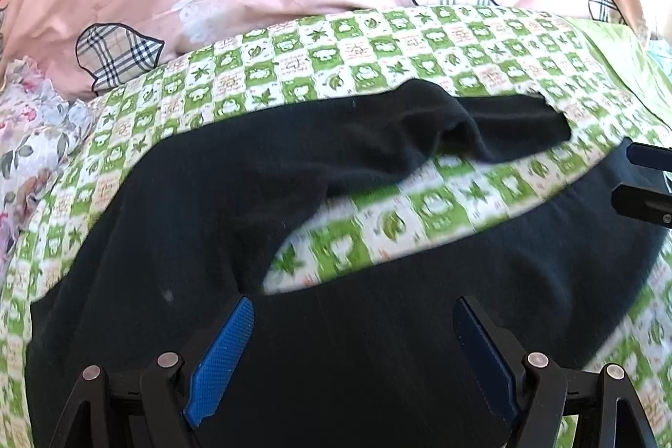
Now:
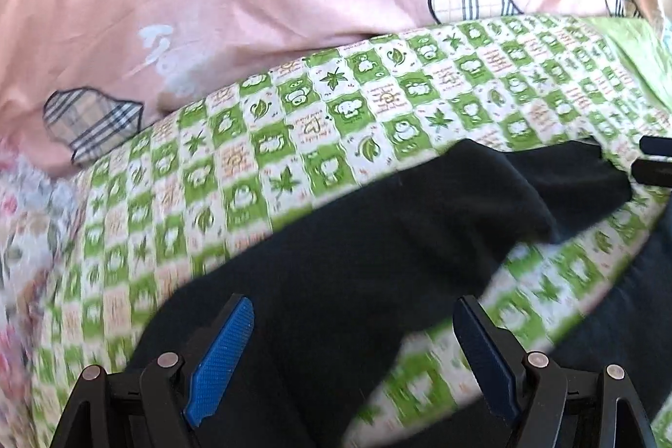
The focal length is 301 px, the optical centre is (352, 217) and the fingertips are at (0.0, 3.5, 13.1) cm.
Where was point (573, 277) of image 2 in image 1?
[504, 188]
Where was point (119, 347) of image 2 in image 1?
[98, 217]
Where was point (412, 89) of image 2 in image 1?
[379, 47]
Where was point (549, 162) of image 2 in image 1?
[493, 105]
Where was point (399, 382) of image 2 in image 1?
[323, 241]
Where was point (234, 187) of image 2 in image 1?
[224, 100]
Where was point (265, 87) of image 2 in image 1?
[263, 38]
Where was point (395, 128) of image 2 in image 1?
[359, 70]
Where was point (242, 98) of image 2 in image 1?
[244, 43]
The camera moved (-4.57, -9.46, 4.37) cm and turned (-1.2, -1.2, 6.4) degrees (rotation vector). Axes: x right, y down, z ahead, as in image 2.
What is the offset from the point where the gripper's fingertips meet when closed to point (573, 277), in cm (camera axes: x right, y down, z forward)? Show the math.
Match in image 1: (504, 188)
Lens distortion: too large to triangulate
Depth ~ 19.3 cm
Right of the camera ~ 18.0 cm
Down from the camera ~ 4.9 cm
From the fingertips = (right, down, depth) - fingertips = (18.0, 4.9, 19.3) - (0.0, 3.5, 13.1) = (18.0, 1.4, 6.2) cm
Between the fingers? no
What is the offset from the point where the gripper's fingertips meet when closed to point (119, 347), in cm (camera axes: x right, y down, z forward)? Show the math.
Match in image 1: (98, 217)
Lens distortion: too large to triangulate
Depth ~ 19.6 cm
Right of the camera ~ -21.6 cm
Down from the camera ~ 12.0 cm
From the fingertips = (right, down, depth) - fingertips = (-21.6, 12.0, 19.6) - (0.0, 3.5, 13.1) = (-21.6, 8.5, 6.5) cm
Between the fingers? no
